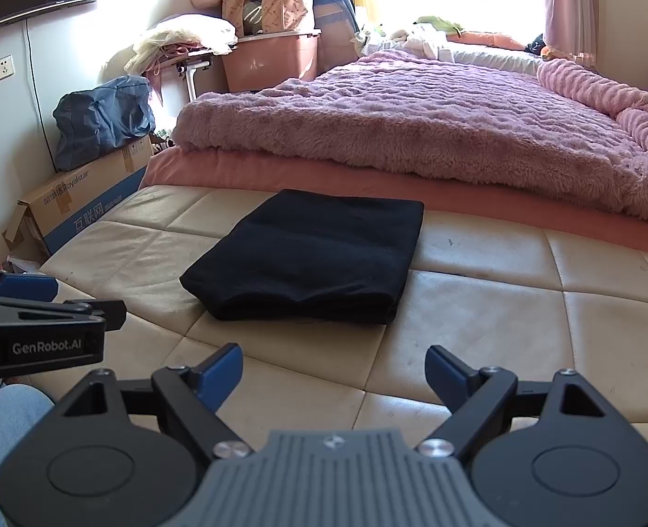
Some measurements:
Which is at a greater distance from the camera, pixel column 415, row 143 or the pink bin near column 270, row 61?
The pink bin near column 270, row 61.

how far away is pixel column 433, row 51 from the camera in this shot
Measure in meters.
~1.819 meters.

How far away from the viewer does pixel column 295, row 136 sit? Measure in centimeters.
~61.2 centimeters.

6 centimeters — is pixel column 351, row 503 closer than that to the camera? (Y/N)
Y.

